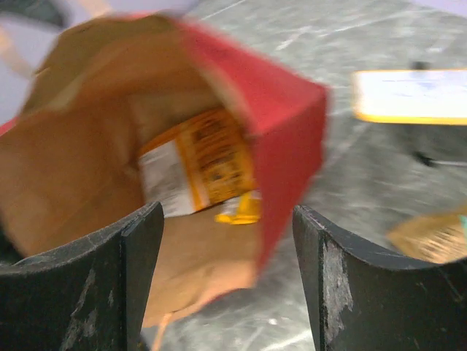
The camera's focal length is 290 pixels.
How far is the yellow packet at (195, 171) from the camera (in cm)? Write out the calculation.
True size: about 13.5 cm
Opposite edges: (178, 124), (209, 206)
Size in pixels = sqrt((209 - 178)^2 + (206 - 124)^2) = 88 px
Depth = focal length * true size / size in pixels = 290 * 13.5 / 88 = 44.5 cm
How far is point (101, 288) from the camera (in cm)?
8.3
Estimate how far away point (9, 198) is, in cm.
27.6
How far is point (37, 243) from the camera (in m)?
0.31
